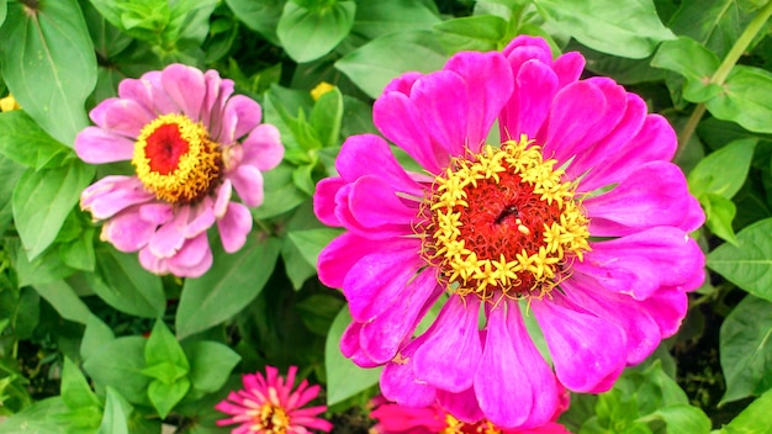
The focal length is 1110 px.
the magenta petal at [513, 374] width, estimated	1.6 centimeters
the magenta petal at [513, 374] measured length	2.7 centimeters
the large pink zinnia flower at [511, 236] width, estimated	8.8 centimeters
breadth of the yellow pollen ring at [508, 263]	3.7 centimeters
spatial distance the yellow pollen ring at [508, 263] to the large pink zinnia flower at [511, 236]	0.6 centimeters
